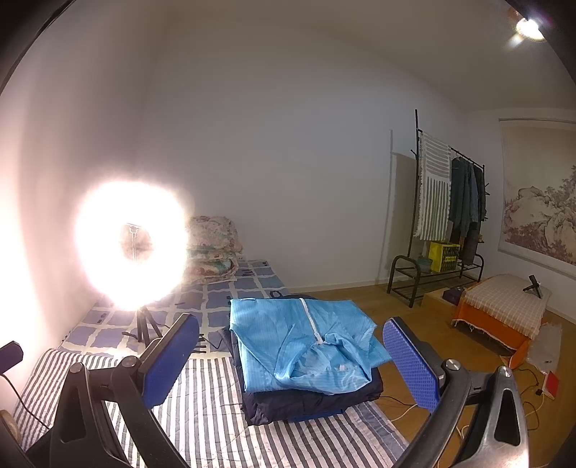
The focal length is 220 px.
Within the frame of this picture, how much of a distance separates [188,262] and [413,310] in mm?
1691

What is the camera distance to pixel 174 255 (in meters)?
0.505

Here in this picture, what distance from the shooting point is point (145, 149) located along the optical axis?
50.35 inches

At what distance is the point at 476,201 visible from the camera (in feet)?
4.993

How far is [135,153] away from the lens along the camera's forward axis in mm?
1249

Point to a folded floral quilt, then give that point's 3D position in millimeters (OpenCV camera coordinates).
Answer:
(212, 245), at (-376, -24, 1064)

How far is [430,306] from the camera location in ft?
5.049

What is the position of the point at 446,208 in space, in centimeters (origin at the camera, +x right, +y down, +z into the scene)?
(151.4, -40.1, 171.6)

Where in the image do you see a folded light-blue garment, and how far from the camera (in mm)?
(306, 346), 417 mm

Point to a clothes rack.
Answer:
[415,180]

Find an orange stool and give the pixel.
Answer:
[500,317]

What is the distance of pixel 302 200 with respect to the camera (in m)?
1.744

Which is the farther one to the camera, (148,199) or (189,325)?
(148,199)

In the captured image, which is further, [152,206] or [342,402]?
[152,206]

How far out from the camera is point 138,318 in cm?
52.7

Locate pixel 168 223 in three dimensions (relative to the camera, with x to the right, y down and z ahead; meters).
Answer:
(-0.287, -0.064, 0.473)

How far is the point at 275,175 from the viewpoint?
1.633m

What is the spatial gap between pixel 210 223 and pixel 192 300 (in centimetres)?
41.8

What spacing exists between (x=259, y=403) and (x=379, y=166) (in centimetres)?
209.2

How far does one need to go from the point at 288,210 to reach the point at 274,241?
26.7 cm

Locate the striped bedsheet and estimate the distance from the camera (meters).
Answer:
(202, 414), 0.372 meters

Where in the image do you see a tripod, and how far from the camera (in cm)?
(133,252), 46.9 cm

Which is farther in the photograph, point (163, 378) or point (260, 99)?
point (260, 99)
